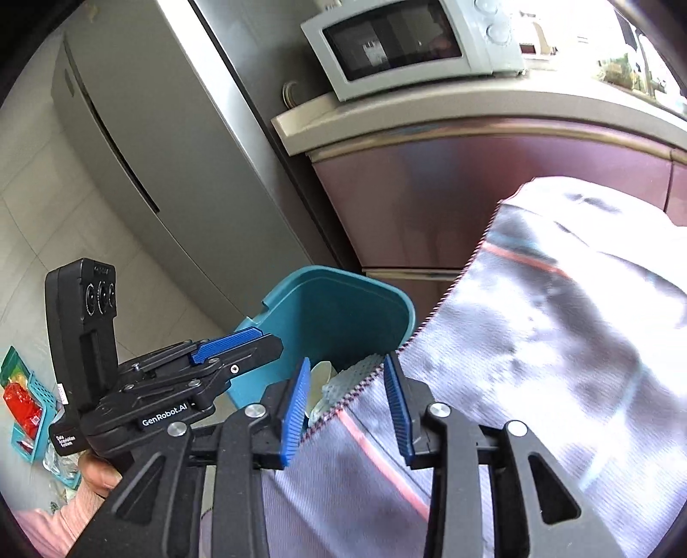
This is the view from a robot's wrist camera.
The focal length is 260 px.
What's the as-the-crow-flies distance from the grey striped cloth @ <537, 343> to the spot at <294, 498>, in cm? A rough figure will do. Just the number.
15
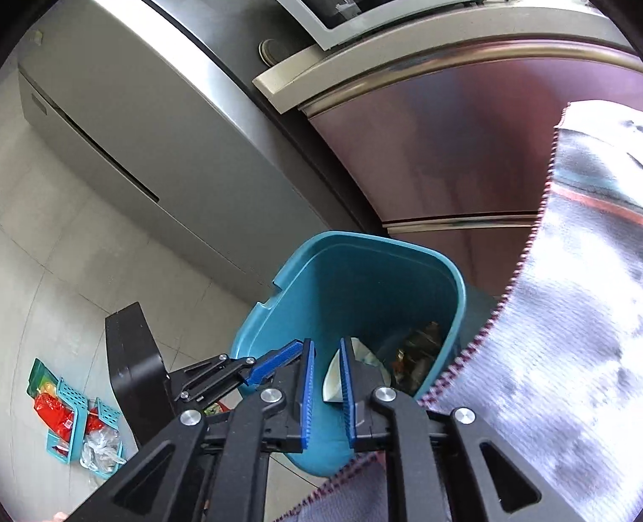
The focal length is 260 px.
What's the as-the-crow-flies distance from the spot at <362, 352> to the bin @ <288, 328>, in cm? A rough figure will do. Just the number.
10
